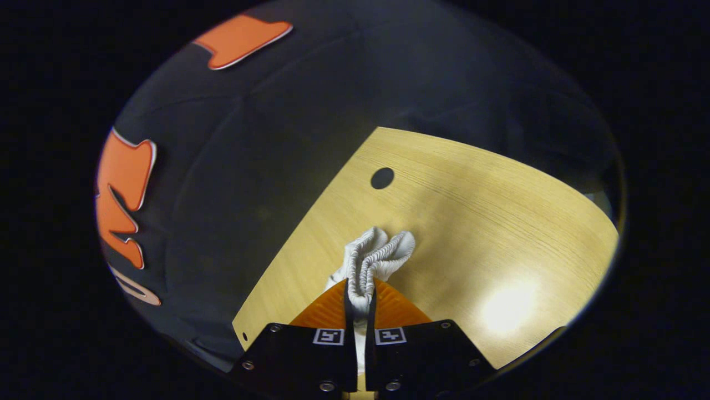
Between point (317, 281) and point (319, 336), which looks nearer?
point (319, 336)

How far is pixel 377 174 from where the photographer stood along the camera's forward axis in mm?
348

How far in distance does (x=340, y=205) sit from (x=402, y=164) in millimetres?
157

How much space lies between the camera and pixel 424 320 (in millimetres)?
73

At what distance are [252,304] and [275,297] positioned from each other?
170mm

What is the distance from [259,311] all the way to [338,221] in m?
0.396

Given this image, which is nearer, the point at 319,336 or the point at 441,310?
the point at 319,336

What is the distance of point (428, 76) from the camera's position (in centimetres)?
33.0

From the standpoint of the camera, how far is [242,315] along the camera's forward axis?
1.375 ft

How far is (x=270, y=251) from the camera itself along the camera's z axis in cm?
43.6

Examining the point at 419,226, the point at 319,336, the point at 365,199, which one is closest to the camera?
the point at 319,336

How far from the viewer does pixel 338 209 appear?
368 millimetres

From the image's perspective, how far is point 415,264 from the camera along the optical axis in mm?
215

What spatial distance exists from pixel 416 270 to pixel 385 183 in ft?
0.594

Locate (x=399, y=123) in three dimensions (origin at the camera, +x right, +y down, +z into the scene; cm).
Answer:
(13.0, -27.8, 47.4)

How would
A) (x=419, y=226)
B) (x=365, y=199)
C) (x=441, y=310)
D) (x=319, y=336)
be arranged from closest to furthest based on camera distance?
(x=319, y=336) → (x=441, y=310) → (x=419, y=226) → (x=365, y=199)

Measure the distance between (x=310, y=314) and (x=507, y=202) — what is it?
249mm

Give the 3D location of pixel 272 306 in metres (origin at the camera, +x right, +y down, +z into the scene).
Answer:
(-0.213, 0.292, 0.343)

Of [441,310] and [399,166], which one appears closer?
[441,310]

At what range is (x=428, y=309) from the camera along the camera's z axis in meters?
0.169

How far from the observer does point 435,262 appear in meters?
0.200

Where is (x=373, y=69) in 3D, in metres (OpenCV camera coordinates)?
(0.045, -0.410, 0.345)

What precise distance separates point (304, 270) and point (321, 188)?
0.234 m
